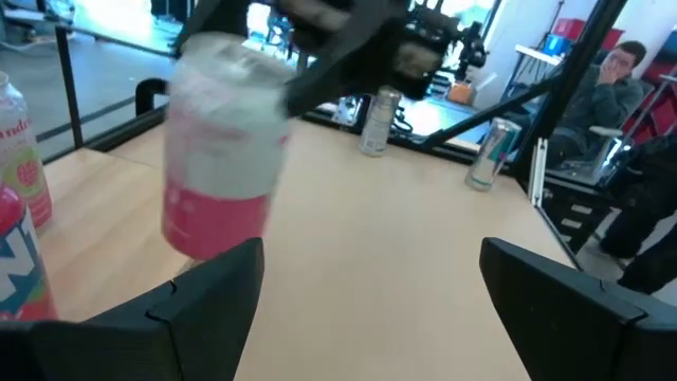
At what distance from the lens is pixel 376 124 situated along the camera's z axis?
2.381ft

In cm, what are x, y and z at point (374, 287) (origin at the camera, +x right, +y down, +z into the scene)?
(3.9, 10.8, 40.1)

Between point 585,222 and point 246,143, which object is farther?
point 585,222

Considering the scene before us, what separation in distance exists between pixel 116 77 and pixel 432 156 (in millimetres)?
3186

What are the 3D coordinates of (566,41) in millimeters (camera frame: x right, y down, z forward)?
(2183, -1487, 3293)

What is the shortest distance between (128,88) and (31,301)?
10.610ft

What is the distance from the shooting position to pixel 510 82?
368.6cm

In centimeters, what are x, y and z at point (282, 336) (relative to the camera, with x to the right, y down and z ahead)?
(-5.5, 13.1, 31.6)

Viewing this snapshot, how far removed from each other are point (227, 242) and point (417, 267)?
309 millimetres

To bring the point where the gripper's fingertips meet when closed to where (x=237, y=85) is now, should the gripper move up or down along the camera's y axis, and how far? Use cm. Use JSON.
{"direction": "up", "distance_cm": 6.9}

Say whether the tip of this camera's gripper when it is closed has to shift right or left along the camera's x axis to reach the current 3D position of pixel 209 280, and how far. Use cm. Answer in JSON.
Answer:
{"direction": "left", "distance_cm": 3.9}

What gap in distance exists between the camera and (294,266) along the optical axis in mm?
399

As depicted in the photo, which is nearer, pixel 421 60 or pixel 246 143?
pixel 246 143

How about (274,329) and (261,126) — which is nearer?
(261,126)

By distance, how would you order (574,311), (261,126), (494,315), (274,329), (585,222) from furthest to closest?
(585,222) → (494,315) → (274,329) → (261,126) → (574,311)

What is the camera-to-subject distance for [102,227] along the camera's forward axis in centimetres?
31.0

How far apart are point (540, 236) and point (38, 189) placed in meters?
0.678

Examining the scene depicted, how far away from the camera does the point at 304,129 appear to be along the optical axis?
2.551ft

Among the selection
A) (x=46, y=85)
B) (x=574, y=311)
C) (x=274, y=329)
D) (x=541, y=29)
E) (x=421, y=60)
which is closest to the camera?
(x=574, y=311)

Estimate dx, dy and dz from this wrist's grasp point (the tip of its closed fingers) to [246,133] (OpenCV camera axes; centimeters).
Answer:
(-5.6, -4.9, 5.6)

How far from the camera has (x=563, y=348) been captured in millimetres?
73

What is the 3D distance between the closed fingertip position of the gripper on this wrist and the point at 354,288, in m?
0.295

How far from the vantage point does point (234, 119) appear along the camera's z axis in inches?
6.27

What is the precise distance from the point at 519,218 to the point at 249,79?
621mm

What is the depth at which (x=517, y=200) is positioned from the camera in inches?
28.03

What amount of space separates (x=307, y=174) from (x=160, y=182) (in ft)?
0.839

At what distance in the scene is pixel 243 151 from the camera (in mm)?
172
